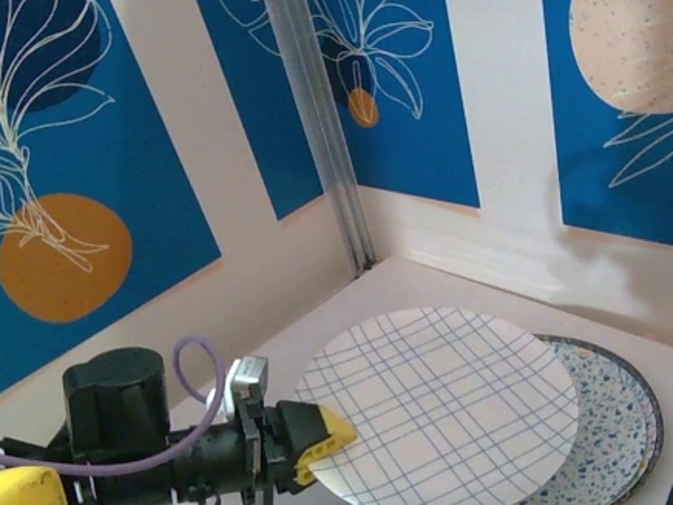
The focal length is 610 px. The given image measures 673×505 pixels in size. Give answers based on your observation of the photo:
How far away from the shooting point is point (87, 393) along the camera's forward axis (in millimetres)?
410

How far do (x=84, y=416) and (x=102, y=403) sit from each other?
0.61 inches

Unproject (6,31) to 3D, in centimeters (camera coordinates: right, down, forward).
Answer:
(-35.8, -23.9, 68.1)

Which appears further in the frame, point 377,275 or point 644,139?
point 377,275

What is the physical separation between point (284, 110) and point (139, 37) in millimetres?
234

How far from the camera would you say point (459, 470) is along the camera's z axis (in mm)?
472

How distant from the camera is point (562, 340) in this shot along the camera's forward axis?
27.44 inches

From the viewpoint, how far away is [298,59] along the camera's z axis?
35.65 inches

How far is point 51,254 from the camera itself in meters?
0.75

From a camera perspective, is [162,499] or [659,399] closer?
[162,499]

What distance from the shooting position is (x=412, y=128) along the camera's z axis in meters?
0.84

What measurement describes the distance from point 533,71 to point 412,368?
34.5 cm

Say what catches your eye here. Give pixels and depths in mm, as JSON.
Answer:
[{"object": "crosshatched plate", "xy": [437, 410], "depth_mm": 528}]

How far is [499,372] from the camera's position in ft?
1.82

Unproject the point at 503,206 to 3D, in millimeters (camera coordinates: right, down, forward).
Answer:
(218, -60, 784)

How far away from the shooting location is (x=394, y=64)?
0.81 m

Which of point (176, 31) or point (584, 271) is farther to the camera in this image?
point (176, 31)

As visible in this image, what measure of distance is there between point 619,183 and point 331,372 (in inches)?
14.49
